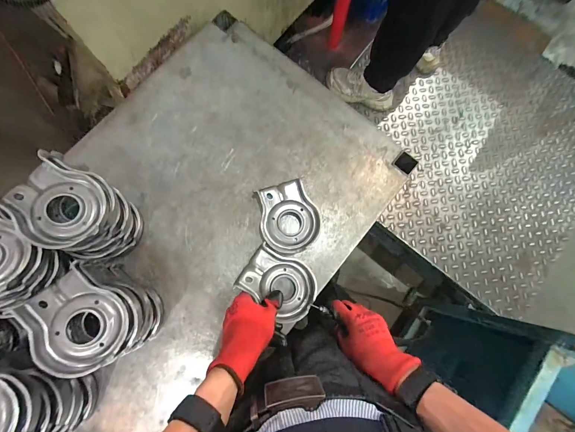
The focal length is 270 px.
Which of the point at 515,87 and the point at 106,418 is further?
the point at 515,87

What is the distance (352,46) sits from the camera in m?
1.01

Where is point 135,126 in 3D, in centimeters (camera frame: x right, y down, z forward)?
(-28.0, -16.4, 49.3)

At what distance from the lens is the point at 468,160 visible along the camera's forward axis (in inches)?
39.08

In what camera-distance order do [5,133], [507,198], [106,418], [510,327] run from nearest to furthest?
[106,418], [510,327], [507,198], [5,133]

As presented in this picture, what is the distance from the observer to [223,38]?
0.53 m

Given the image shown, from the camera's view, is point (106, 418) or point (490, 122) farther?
point (490, 122)

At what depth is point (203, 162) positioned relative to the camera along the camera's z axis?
0.49m

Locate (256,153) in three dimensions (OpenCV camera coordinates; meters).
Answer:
(-0.057, -0.117, 0.500)

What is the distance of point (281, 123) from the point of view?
1.680ft

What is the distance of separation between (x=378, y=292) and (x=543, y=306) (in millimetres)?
653

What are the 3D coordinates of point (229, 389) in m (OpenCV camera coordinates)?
(-0.063, 0.187, 0.290)

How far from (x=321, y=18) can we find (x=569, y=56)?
3.788 feet

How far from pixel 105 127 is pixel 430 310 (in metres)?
1.12

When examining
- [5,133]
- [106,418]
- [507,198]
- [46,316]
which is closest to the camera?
[46,316]

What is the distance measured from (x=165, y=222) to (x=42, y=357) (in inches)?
9.02

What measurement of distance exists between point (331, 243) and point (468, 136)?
86.6 centimetres

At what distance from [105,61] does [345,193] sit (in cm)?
48.9

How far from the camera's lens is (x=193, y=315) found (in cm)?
44.7

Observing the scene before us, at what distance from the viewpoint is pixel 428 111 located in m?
1.02

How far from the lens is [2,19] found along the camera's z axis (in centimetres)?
101.3

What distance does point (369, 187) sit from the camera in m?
0.50

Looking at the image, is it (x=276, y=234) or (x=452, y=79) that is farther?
(x=452, y=79)
